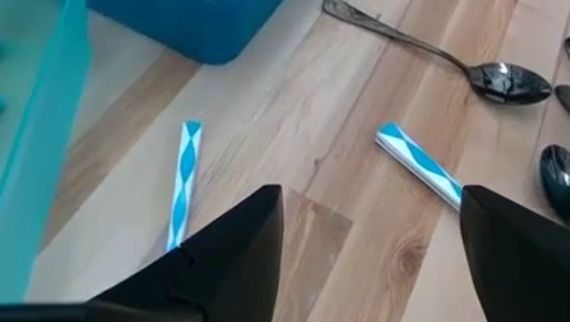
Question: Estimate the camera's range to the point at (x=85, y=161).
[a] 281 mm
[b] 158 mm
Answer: a

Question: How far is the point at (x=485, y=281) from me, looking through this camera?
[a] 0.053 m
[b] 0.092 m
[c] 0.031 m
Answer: b

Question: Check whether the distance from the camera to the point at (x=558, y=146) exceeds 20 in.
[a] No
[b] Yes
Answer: a

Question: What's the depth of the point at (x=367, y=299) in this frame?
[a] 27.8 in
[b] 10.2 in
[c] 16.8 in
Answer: b

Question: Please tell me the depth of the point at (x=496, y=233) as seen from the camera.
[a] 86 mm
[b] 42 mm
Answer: a

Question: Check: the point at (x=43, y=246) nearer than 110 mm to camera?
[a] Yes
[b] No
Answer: b

